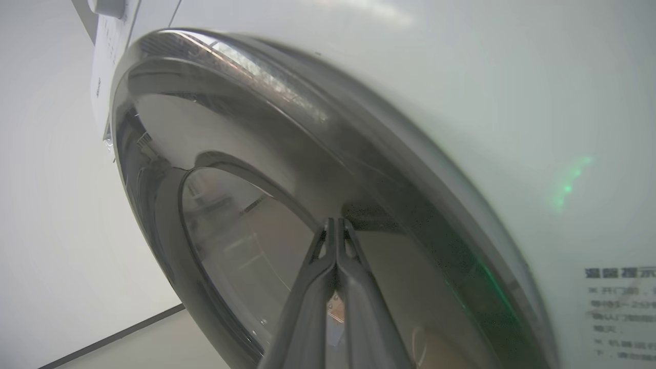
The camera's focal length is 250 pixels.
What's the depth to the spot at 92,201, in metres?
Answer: 1.31
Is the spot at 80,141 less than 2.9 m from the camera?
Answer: Yes
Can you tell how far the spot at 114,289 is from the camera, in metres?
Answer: 1.41
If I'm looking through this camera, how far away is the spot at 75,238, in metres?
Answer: 1.33
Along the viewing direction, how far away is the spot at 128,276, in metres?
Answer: 1.41
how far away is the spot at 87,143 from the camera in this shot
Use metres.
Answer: 1.26
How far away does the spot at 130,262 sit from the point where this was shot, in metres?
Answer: 1.39
